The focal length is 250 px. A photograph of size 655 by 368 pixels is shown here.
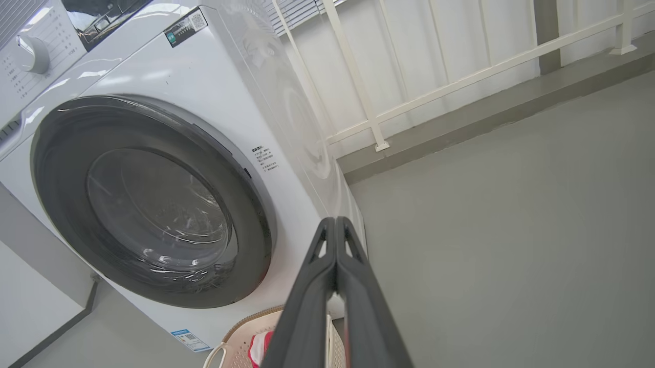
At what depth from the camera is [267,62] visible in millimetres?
525

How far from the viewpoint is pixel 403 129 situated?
4.811 feet

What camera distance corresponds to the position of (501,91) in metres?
1.30

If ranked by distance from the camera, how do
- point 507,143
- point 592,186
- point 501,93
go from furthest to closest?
point 501,93 > point 507,143 > point 592,186

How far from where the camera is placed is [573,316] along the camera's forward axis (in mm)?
451

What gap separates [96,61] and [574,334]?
36.46 inches

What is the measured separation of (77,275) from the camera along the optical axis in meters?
1.64

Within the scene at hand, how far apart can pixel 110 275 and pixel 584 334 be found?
0.98m

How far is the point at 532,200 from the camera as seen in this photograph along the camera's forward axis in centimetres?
72.5

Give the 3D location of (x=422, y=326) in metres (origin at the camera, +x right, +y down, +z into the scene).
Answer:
(0.221, 0.278, 0.571)

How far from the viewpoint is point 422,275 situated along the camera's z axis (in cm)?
69.0

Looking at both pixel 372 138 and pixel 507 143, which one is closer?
pixel 507 143

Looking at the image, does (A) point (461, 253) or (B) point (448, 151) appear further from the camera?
(B) point (448, 151)

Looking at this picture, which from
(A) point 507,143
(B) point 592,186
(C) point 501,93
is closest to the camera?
(B) point 592,186

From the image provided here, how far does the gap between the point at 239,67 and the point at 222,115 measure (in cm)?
7.8

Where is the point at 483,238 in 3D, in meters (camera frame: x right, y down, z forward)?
(0.441, 0.092, 0.698)

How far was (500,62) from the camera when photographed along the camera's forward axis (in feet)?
3.89

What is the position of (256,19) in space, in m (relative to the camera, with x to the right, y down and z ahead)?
(-0.157, -0.418, 0.553)

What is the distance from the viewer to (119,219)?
0.57m

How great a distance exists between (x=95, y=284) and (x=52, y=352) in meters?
0.50

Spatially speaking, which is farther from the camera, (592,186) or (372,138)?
(372,138)

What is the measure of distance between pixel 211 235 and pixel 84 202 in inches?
9.99

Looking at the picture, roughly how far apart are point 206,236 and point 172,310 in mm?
268
